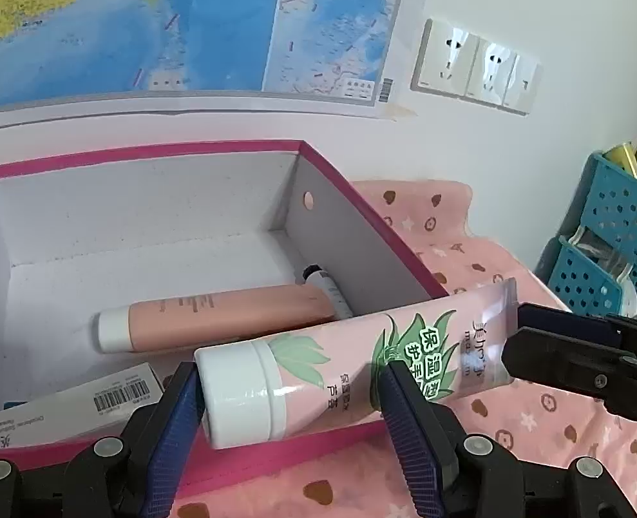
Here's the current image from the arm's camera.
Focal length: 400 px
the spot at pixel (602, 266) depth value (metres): 0.732
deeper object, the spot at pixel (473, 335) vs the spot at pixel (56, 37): spot at pixel (56, 37)
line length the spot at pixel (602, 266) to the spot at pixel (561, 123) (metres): 0.361
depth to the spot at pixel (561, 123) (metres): 0.586
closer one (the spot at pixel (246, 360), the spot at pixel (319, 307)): spot at pixel (246, 360)
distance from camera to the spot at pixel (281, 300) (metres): 0.295
